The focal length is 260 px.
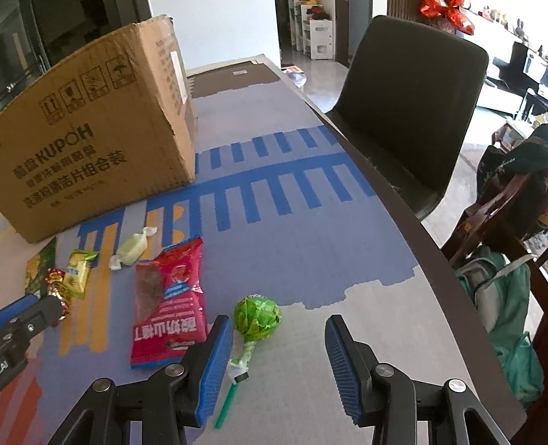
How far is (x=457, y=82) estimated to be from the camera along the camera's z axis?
0.35 meters

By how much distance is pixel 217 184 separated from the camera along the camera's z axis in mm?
220

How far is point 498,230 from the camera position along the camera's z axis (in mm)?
287

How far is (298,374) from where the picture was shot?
11.7 cm

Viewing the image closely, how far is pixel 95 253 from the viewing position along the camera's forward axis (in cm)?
18.0

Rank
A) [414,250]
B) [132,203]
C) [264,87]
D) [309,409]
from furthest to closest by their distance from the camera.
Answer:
[264,87] → [132,203] → [414,250] → [309,409]

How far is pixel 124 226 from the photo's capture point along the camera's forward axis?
20.1 centimetres

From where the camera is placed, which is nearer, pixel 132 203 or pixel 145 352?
pixel 145 352

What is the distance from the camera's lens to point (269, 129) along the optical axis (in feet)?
0.90

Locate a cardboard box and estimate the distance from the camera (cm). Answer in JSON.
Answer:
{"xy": [88, 153], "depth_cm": 16.1}

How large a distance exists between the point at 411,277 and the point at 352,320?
5.1 cm

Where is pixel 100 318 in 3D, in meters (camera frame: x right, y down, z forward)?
(-0.128, 0.066, 0.145)

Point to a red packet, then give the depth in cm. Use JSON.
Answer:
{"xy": [169, 298], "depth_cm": 13.5}

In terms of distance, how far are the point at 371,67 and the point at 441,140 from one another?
0.27 meters

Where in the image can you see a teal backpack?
(512, 306)

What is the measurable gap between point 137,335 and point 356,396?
125mm

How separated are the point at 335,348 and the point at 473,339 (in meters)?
0.10

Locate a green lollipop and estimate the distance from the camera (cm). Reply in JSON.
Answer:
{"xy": [256, 317], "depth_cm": 11.8}

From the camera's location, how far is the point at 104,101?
0.449ft

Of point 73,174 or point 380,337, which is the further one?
point 73,174

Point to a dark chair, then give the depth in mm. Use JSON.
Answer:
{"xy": [412, 111], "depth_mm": 481}

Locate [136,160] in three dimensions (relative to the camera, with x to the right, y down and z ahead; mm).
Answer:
(-110, -53, 183)
